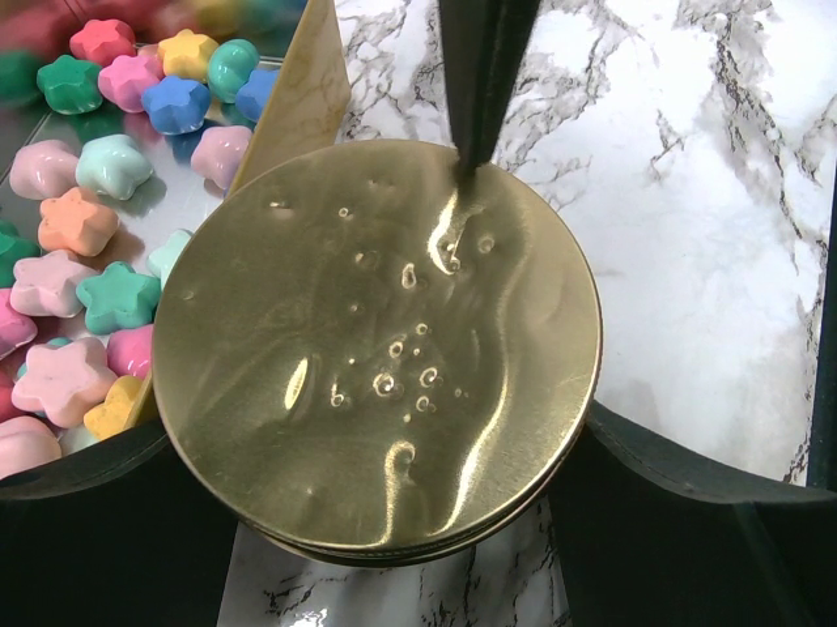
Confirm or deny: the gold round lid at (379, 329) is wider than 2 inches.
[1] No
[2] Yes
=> [2] Yes
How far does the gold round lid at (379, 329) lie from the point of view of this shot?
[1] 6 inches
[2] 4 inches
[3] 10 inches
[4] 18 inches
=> [2] 4 inches
